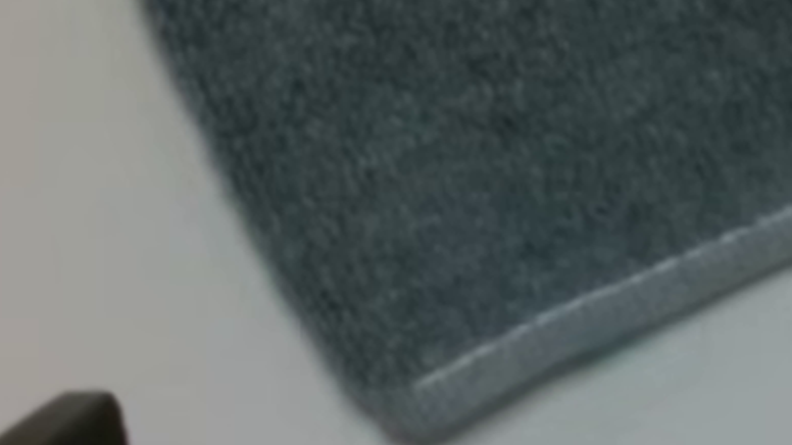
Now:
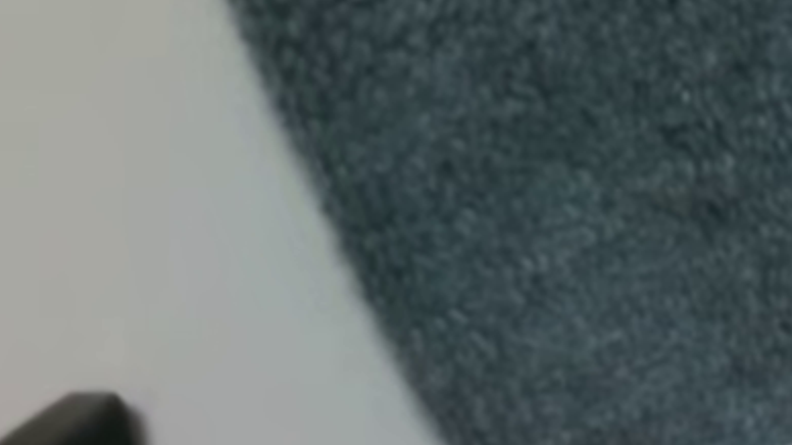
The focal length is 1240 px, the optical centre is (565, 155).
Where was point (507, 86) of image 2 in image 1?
[345, 24]
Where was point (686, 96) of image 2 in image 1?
[486, 34]
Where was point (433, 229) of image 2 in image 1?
[288, 133]
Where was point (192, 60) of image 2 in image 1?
[90, 4]
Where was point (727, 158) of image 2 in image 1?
[518, 82]
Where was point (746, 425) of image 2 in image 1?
[534, 287]
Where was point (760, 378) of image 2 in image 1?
[546, 253]
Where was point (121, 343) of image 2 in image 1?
[29, 235]
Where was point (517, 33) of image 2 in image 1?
out of view
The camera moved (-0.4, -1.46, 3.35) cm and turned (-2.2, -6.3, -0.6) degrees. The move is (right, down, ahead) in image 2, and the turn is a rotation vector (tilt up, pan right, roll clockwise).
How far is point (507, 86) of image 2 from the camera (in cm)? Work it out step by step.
Same point in image 1: (345, 24)
Lens distortion: small
With the camera's turn undone = (345, 24) rotated by (2.2, 6.3, 0.6) degrees = (484, -24)
Parallax in y = -24 - 86 = -110 px
Pixels from centre = -24 - 155 = -179 px
Depth = (focal length * move down - pixels from centre * move ahead) / parallax = (1240 * (-1.46) - (-179) * 3.35) / (-110) = (-1810.4 - (-599.65)) / (-110) = -1210.75 / (-110) = 11.0 cm
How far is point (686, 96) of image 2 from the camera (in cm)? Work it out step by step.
Same point in image 1: (486, 34)
Lens distortion: small
With the camera's turn undone = (486, 34) rotated by (2.2, 6.3, 0.6) degrees = (624, -14)
Parallax in y = -14 - 96 = -110 px
Pixels from centre = -14 - 155 = -169 px
Depth = (focal length * move down - pixels from centre * move ahead) / parallax = (1240 * (-1.46) - (-169) * 3.35) / (-110) = (-1810.4 - (-566.15)) / (-110) = -1244.25 / (-110) = 11.3 cm
